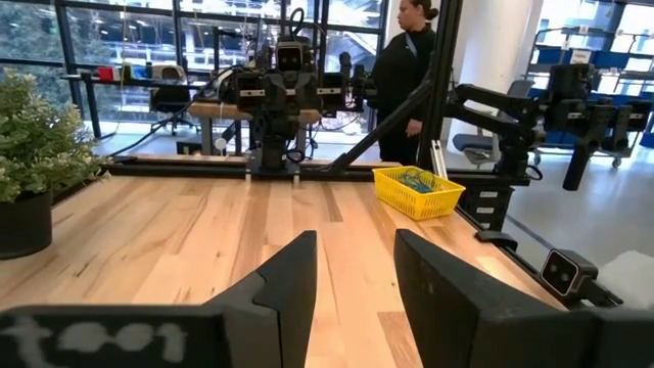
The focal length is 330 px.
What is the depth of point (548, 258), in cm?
41.6
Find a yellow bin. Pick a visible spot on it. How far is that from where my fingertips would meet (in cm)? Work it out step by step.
Where the fingertips would meet: pixel (359, 245), depth ≈ 11.0 cm
Yellow bin: pixel (432, 204), depth ≈ 59.0 cm
Forward = object depth - fingertip depth = 59.0 - 11.0 = 48.0 cm
Right of the fingertips ≈ 17.4 cm
Down from the fingertips ≈ 1.2 cm
Total distance = √(forward² + right² + down²) = √(48.0² + 17.4² + 1.2²) = 51.1 cm
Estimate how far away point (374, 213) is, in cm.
61.8
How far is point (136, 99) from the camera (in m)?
3.645
